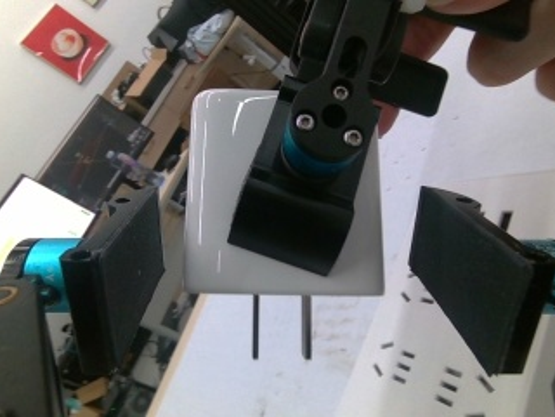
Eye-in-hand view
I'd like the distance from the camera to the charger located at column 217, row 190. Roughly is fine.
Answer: 0.08 m
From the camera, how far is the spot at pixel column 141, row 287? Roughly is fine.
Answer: 0.09 m
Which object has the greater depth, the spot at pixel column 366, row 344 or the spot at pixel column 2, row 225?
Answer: the spot at pixel column 2, row 225
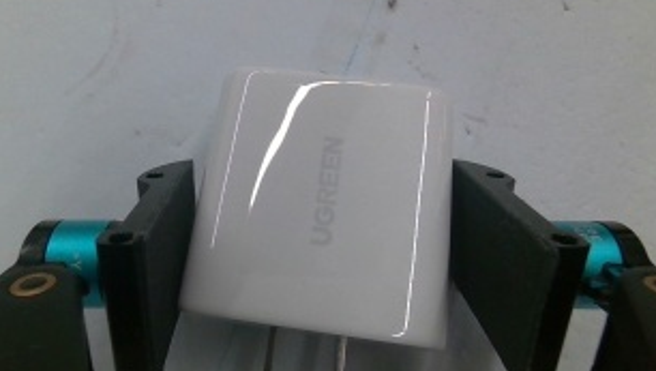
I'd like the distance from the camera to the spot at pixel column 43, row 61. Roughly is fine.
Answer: 0.12 m
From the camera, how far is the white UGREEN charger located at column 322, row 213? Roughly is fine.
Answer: 0.08 m
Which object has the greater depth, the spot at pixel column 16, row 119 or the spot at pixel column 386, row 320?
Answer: the spot at pixel column 16, row 119
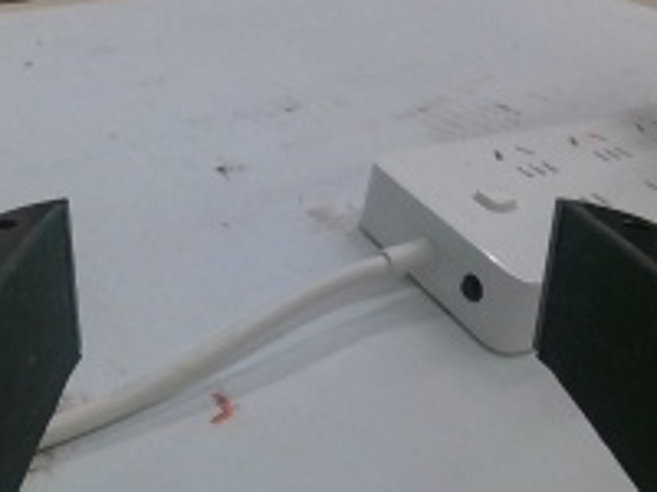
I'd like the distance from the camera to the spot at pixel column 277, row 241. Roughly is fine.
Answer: 0.27 m
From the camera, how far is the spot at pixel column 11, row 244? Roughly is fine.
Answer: 0.08 m
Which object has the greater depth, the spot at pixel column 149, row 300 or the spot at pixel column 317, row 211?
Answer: the spot at pixel column 317, row 211
